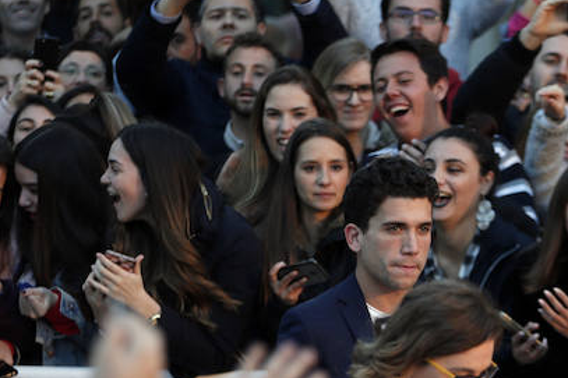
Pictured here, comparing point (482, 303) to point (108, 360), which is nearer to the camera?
point (108, 360)

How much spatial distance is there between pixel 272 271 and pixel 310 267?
18cm

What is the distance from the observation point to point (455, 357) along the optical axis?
9.19 meters

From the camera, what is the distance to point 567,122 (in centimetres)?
1467

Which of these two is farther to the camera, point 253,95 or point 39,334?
point 253,95

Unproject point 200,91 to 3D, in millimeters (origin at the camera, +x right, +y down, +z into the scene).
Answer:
(-359, -419, 15672)

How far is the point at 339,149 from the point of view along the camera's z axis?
514 inches

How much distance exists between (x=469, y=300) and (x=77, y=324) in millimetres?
3089

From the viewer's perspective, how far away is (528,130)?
1548cm

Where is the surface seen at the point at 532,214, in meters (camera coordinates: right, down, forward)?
(0.96, 0.10, 14.05)

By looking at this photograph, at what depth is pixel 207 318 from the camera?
1184 cm

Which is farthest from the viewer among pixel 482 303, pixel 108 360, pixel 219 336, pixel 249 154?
pixel 249 154

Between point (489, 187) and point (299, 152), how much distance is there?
37.6 inches

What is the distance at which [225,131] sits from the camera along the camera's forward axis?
1536cm

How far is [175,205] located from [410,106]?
9.80 feet

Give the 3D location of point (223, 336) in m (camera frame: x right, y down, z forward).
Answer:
(-0.20, 0.48, 11.89)

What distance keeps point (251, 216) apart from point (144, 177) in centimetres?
159

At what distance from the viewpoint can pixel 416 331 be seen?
920 centimetres

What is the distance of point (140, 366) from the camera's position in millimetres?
5729

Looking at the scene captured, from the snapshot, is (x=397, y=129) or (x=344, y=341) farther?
(x=397, y=129)

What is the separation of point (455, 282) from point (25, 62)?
6.50 meters

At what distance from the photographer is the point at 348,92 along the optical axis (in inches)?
579

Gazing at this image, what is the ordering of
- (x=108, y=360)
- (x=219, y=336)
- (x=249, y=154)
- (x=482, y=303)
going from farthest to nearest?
1. (x=249, y=154)
2. (x=219, y=336)
3. (x=482, y=303)
4. (x=108, y=360)
